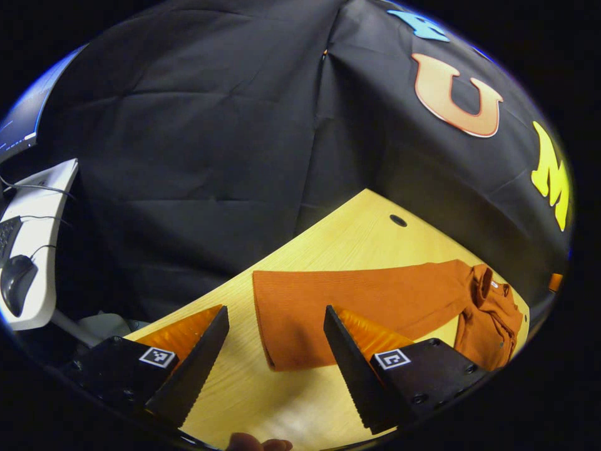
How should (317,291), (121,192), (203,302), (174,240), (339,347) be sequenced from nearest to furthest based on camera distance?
(339,347) → (203,302) → (317,291) → (121,192) → (174,240)

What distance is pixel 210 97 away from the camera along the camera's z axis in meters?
0.372

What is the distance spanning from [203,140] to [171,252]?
42.3 centimetres

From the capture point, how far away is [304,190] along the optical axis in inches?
24.63

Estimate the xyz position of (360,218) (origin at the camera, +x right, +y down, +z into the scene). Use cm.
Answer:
(12.5, -1.7, 39.9)

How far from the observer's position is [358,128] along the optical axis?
1.651 ft

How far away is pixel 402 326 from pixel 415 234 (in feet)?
0.992

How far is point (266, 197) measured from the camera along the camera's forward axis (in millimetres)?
594

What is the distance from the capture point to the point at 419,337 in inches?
6.85

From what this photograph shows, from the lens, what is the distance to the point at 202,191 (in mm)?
507

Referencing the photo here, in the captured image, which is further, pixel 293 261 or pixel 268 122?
pixel 268 122

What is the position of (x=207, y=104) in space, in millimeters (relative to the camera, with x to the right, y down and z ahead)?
(-226, -356, 381)

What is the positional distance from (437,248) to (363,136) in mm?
398

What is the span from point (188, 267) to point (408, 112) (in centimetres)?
90.4

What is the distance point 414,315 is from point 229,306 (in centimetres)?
22.4

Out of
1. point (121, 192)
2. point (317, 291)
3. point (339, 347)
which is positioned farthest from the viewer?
point (121, 192)

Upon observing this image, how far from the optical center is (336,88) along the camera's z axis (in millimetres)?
460

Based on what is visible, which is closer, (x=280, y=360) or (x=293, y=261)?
(x=280, y=360)

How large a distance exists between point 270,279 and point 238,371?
4.42 inches

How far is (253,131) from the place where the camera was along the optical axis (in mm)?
472

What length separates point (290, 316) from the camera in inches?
6.68

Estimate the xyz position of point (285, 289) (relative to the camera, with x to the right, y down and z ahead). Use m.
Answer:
(-0.015, 0.074, 0.195)

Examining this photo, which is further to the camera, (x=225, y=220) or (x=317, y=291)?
(x=225, y=220)
